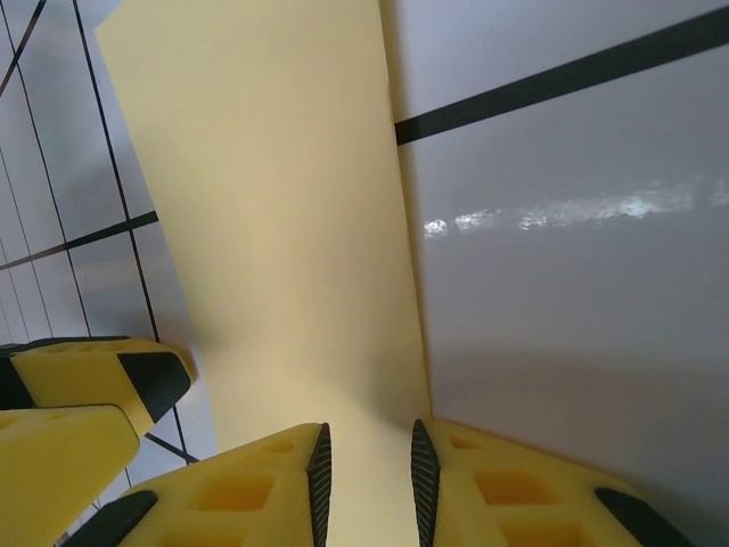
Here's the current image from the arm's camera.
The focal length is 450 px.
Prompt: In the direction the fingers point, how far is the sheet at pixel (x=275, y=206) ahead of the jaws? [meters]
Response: 0.038

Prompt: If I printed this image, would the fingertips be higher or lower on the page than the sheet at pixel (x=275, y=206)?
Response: lower

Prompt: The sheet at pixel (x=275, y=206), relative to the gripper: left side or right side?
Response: left

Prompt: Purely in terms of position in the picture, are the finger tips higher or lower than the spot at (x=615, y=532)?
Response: higher

